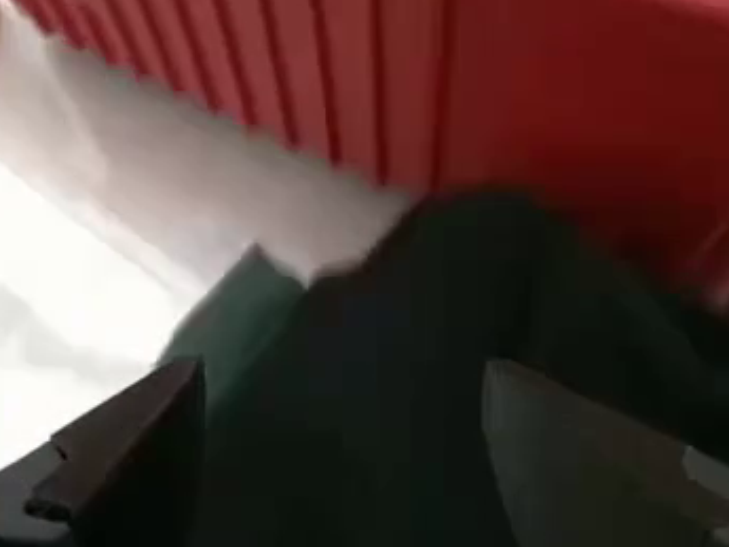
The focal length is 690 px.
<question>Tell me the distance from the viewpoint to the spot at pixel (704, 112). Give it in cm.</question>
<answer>around 25.8 cm</answer>
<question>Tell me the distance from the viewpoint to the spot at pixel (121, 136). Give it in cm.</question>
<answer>around 49.6 cm</answer>
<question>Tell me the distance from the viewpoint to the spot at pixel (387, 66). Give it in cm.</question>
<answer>around 33.2 cm</answer>
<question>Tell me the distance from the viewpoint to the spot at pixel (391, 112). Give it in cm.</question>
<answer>around 36.3 cm</answer>
